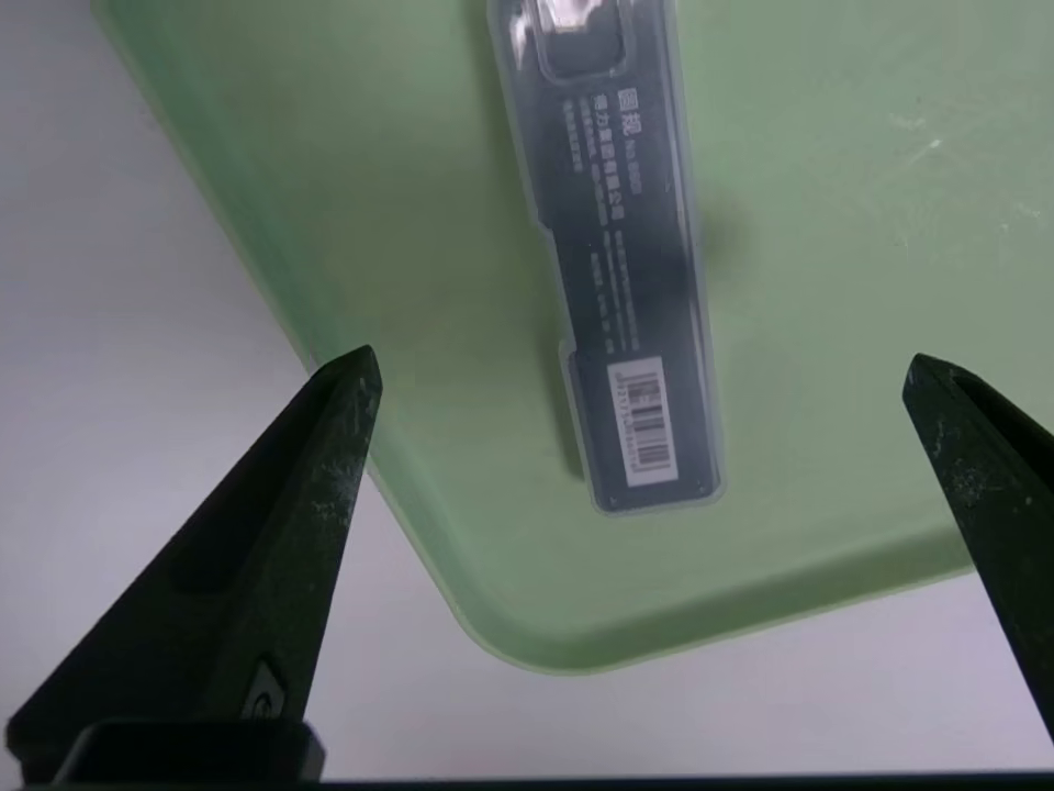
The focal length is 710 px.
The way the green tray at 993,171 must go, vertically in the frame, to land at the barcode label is down.
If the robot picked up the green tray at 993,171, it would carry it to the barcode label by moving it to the left in the frame.
